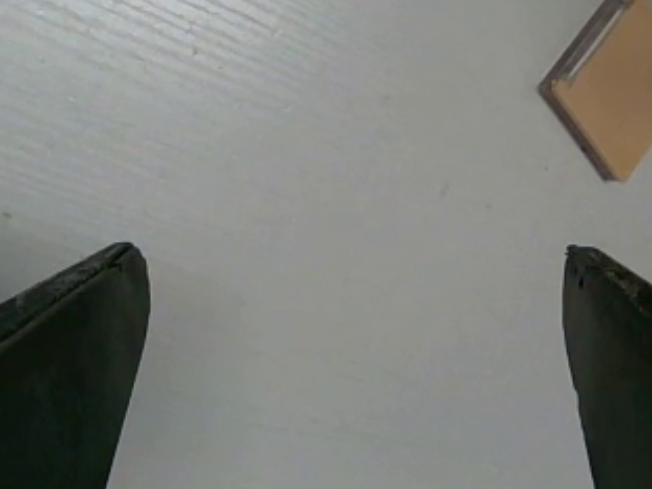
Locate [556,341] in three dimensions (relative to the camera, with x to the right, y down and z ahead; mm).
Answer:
(114, 47, 402)

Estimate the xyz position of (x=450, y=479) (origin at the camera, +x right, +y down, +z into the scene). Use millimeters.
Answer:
(58, 109, 389)

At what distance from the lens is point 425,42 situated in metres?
0.328

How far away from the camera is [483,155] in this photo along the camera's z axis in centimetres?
35.5

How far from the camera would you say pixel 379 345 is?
35.2 centimetres

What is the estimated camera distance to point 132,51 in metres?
0.276

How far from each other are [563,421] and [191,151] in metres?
0.240

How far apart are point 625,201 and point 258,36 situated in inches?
8.39

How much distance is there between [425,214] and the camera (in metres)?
0.347

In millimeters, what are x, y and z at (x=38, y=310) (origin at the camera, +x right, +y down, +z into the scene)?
(-38, 8, 112)

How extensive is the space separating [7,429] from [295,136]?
0.726 feet

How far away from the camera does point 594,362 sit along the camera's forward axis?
0.125 meters

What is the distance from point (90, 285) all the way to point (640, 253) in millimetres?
352

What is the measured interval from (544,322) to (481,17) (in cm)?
15.1

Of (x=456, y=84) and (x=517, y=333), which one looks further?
(x=517, y=333)

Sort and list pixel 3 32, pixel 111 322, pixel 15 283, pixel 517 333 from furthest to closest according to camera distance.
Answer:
1. pixel 517 333
2. pixel 15 283
3. pixel 3 32
4. pixel 111 322

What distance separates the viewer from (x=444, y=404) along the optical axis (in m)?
0.376

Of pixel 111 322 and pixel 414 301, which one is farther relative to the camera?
pixel 414 301

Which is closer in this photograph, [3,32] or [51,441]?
[51,441]

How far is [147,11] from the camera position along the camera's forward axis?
27.5cm

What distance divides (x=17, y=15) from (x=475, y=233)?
20.5 cm

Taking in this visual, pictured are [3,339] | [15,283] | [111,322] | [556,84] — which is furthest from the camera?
[556,84]

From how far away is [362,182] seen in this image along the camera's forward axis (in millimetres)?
330
